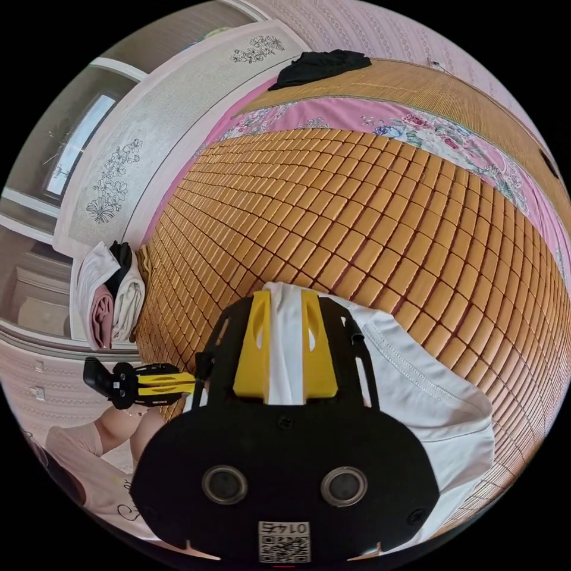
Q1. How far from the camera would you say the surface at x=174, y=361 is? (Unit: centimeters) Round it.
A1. 34 centimeters

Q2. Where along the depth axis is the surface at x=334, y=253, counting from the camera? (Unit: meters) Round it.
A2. 0.21 meters

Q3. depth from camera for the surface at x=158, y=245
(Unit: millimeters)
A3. 509 millimeters

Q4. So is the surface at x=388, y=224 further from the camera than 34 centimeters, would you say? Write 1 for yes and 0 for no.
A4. 0

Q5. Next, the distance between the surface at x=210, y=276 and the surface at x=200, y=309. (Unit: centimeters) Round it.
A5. 7 centimeters

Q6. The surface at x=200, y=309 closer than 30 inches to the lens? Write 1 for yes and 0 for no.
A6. 1

